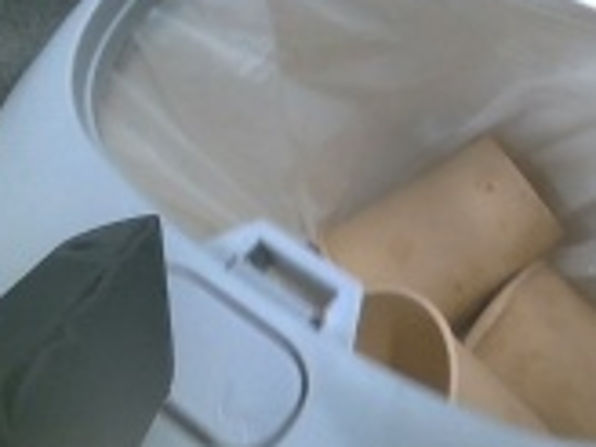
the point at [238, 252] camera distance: 155 millimetres
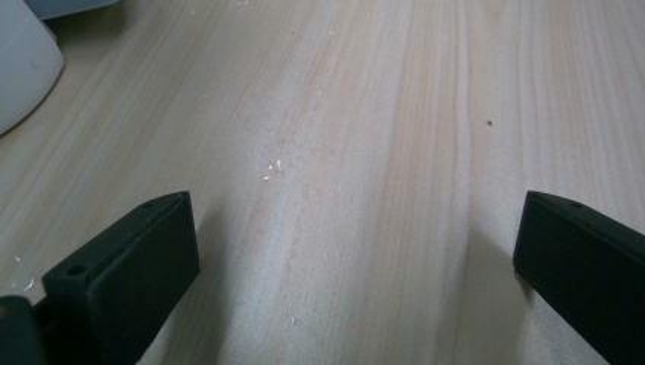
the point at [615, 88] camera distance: 128 millimetres
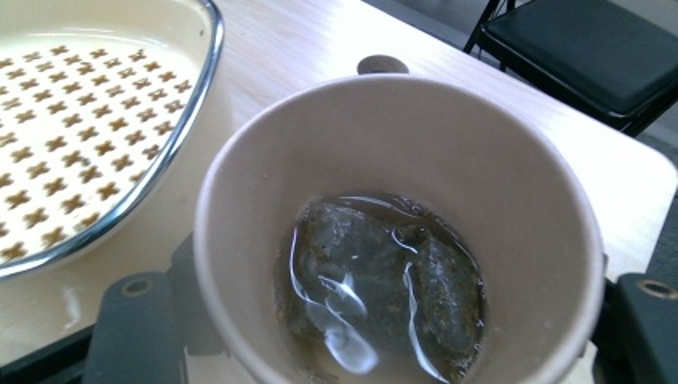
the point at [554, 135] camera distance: 295 millimetres
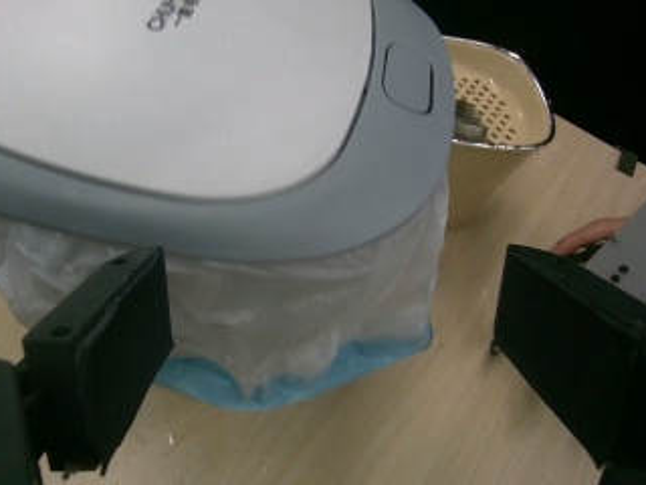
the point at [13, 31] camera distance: 145 millimetres
